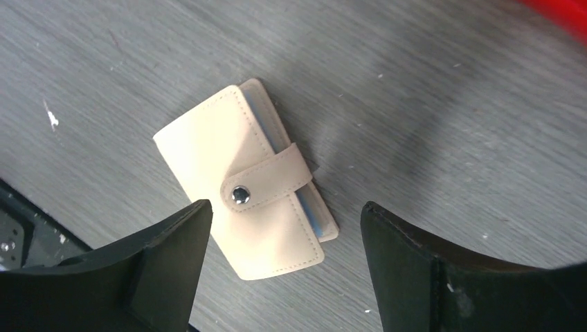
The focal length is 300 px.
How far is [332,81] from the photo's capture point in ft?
0.497

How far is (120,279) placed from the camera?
7.0 centimetres

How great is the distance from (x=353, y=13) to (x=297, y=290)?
172 millimetres

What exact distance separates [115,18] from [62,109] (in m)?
0.089

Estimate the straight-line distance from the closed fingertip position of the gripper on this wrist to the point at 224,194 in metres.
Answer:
0.036

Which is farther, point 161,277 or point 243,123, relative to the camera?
point 243,123

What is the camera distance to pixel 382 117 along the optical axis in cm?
15.0

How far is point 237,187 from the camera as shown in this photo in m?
0.158

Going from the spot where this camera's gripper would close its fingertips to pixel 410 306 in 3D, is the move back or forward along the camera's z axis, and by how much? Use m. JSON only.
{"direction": "back", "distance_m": 0.061}

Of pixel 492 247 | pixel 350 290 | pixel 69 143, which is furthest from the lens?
pixel 69 143

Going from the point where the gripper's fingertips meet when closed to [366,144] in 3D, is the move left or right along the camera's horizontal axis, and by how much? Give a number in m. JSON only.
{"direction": "right", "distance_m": 0.043}

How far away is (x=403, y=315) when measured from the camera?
0.093 metres

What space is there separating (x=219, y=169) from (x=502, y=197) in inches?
5.67

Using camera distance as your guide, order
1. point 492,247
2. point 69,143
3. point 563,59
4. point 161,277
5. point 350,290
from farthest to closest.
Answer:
point 69,143, point 350,290, point 492,247, point 563,59, point 161,277

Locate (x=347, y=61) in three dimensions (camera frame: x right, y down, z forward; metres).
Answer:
(0.028, -0.053, 0.146)

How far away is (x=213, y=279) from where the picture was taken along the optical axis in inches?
9.06

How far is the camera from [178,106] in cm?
18.6

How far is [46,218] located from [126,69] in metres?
0.184

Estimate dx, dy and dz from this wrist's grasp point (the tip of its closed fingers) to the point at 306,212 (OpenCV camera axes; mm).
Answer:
(12, 5, 11)

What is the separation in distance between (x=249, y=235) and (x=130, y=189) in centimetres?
11.4

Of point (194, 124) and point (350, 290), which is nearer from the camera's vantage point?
point (194, 124)

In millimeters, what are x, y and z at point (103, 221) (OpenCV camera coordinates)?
(-156, 44, 249)

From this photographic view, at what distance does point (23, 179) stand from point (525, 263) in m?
0.378

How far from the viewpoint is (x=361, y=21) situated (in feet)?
0.453

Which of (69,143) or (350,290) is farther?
(69,143)

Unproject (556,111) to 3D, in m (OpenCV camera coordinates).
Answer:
(0.114, -0.025, 0.126)

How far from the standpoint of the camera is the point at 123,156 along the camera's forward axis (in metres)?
0.216
